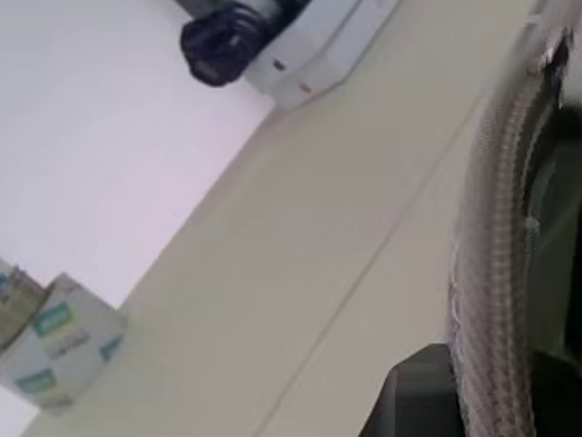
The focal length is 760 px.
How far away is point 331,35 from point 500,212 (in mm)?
522

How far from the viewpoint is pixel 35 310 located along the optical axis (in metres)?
0.560

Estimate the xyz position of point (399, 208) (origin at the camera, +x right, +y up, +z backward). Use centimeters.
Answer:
(4.8, 0.4, -33.4)

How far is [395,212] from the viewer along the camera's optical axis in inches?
13.17

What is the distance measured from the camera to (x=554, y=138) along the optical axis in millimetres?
76

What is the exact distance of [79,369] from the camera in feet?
1.821

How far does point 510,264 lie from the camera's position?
6.9cm

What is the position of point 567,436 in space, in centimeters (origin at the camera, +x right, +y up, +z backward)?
(2.4, -1.9, -6.3)

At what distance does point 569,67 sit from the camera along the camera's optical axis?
2.96 inches

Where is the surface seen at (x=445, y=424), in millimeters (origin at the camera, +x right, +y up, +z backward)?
(14, -18, -65)

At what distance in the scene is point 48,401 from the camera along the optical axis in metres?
0.562

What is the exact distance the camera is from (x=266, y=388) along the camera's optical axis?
12.50 inches

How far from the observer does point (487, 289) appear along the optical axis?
0.223 feet
